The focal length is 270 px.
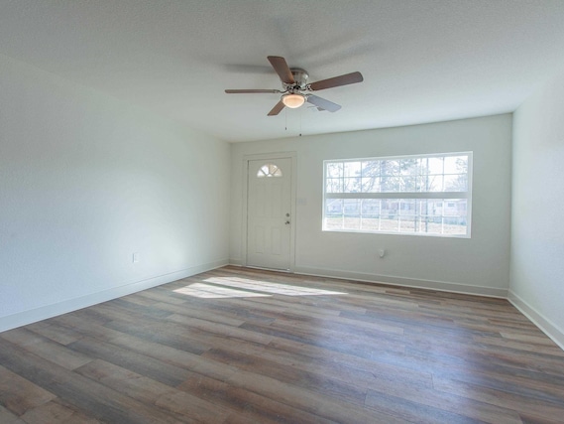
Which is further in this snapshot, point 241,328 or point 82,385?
point 241,328

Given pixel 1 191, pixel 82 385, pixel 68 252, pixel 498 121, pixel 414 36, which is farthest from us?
pixel 498 121

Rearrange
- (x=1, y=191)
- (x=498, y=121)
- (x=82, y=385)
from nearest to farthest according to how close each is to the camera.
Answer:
1. (x=82, y=385)
2. (x=1, y=191)
3. (x=498, y=121)

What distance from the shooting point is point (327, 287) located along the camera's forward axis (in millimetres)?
3916

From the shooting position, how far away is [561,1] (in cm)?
166

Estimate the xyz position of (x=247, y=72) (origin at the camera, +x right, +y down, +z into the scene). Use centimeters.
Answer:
(-33, -130, 253)

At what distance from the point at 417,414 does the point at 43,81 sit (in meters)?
4.02

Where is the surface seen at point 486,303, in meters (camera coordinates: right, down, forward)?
(2.49, 1.11, 3.36)

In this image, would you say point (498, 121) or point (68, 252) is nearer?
point (68, 252)

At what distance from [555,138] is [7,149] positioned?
4.94m

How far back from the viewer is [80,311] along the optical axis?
2.86 m

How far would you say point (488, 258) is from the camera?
12.0 feet

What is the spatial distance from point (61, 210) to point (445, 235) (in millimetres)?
4717

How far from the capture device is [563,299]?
7.70 ft

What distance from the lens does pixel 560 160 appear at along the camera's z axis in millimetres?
2439

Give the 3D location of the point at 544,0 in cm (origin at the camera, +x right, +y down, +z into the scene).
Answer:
(156, -125, 164)

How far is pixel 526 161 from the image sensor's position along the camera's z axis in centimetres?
309

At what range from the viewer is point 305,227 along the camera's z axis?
4723mm

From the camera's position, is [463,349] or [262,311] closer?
[463,349]

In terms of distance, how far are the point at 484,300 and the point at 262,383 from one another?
3.18 m

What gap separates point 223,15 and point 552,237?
334cm

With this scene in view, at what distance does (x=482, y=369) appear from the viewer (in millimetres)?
1962

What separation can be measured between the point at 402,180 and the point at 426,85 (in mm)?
1646
